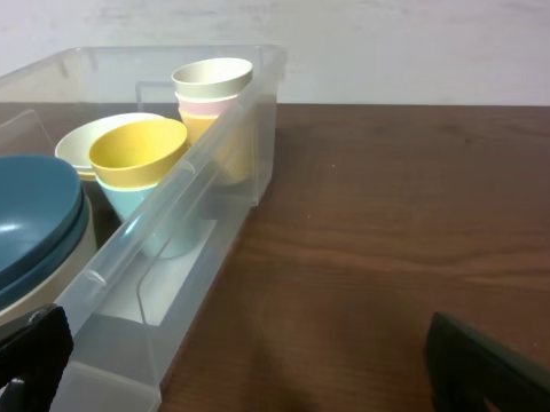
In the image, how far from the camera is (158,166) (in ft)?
0.81

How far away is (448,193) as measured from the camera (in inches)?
15.28

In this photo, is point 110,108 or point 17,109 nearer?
point 17,109

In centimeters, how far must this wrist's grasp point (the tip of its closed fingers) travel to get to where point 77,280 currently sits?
6.9

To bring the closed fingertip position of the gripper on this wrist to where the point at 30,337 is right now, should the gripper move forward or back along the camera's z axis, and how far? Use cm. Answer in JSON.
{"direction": "back", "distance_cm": 1.9}

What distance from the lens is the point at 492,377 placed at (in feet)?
0.24

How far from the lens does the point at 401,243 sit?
1.094 ft

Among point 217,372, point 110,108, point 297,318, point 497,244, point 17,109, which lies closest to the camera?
point 217,372

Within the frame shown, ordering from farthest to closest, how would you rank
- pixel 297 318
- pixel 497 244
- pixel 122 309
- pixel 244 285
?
pixel 497 244, pixel 244 285, pixel 297 318, pixel 122 309

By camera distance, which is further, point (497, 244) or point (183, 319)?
point (497, 244)

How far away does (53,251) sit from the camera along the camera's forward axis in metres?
0.21

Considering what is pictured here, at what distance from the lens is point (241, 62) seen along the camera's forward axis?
0.35 m

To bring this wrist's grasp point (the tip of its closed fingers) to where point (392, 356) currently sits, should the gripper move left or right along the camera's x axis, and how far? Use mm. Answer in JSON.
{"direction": "right", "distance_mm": 84}

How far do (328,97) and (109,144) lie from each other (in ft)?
1.27

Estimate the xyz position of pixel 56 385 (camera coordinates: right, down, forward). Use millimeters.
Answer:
(-53, 44, 86)

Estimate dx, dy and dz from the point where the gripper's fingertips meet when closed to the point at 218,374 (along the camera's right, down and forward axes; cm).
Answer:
(-2.8, 7.6, 14.5)

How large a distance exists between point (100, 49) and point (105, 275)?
0.37 meters

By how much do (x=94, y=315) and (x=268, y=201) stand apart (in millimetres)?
261

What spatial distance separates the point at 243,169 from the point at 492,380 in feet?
0.87

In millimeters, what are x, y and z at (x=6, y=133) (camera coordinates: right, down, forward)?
(-268, -73, 346)

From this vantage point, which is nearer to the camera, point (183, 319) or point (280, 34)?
point (183, 319)

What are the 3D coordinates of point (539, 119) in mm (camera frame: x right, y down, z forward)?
(341, -113, 510)

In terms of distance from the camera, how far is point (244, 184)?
1.097 ft

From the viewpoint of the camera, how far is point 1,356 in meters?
0.07

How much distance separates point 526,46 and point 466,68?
0.221 feet

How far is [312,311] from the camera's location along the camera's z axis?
0.28 metres

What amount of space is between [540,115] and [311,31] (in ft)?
1.06
